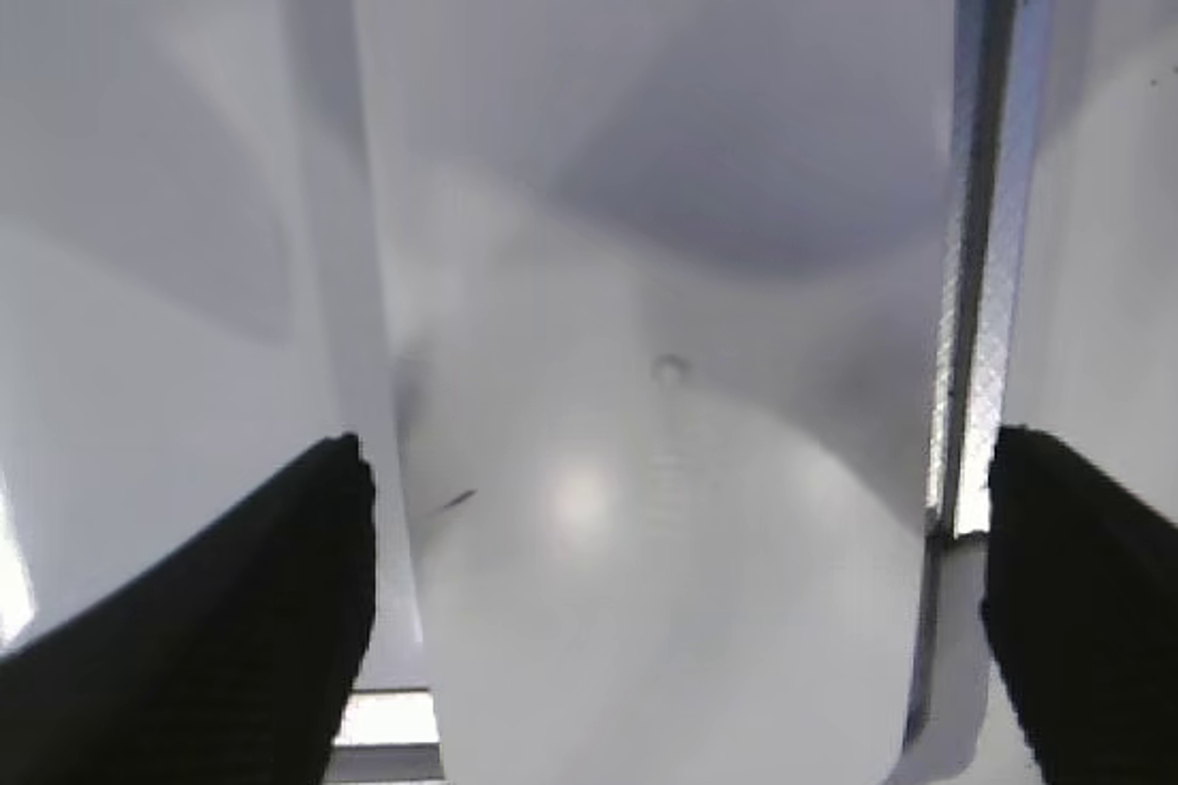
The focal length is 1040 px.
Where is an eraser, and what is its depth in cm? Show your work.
Location: (654, 299)
Endpoints: (387, 317), (937, 317)
Size in pixels = 937 - 387 = 550 px
Physical size ≈ 6.3 cm
Distance = focal length * physical size / size in pixels = 1040 * 6.3 / 550 = 11.9 cm
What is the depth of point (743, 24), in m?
0.112
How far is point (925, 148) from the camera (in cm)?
11.7
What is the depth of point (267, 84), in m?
0.141
